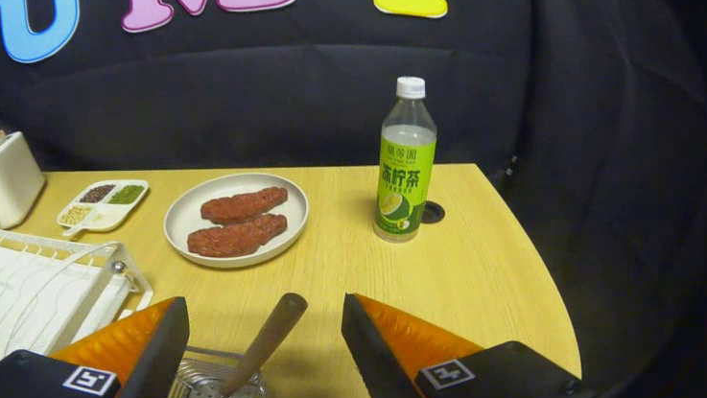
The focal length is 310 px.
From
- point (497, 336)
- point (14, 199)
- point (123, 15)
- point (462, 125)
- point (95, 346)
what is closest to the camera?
point (95, 346)

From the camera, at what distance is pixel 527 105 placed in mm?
675

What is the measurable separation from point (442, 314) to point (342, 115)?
0.455m

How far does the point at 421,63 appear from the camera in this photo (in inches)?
22.33

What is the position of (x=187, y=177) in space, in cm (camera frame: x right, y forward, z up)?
(-29.5, 50.5, 4.2)

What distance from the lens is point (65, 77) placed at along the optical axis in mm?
416

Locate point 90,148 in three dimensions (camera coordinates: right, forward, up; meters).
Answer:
(-0.602, 0.533, 0.131)

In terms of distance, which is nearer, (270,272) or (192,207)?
(270,272)

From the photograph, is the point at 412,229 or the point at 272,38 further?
the point at 272,38

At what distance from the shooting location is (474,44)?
1.844 feet

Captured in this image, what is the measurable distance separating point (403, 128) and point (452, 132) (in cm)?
41.5

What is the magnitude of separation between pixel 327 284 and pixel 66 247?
297 mm

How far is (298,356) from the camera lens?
0.247 m

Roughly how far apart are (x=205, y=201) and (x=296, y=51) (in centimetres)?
34.9

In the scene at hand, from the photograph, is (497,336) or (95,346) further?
(497,336)

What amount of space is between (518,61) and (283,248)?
2.285ft

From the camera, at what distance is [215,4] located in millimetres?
420

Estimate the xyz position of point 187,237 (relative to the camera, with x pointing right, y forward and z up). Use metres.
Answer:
(-0.202, 0.348, -0.058)

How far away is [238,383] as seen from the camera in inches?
5.77

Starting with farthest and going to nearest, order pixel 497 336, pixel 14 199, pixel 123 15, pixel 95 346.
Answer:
1. pixel 123 15
2. pixel 14 199
3. pixel 497 336
4. pixel 95 346

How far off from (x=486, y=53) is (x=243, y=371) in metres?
0.734

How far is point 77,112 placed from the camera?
18.67 inches

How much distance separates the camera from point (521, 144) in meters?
0.732
